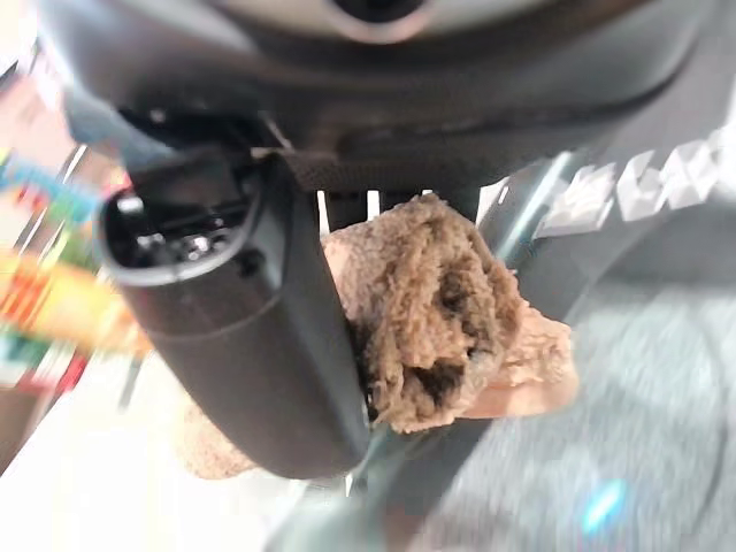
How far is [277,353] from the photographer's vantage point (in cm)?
6.7

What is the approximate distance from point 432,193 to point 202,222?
47 millimetres

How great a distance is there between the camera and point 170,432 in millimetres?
116

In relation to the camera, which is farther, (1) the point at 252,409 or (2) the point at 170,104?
(1) the point at 252,409

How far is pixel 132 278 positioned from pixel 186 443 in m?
0.080

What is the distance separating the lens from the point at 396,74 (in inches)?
1.84

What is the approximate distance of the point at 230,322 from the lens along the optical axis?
2.38 inches

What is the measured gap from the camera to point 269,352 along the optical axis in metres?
0.066

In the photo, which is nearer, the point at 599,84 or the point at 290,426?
the point at 599,84

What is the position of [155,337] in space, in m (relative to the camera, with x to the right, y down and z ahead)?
(-0.039, 0.010, 0.064)

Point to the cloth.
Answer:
(444,311)

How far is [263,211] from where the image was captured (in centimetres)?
5.8

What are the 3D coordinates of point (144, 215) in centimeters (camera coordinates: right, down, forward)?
(-3.9, -1.2, 6.1)

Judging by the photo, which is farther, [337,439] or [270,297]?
[337,439]

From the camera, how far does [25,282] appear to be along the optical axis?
33.7cm

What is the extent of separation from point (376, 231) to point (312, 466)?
0.059m

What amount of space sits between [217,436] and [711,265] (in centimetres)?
21.4

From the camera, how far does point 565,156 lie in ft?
0.578
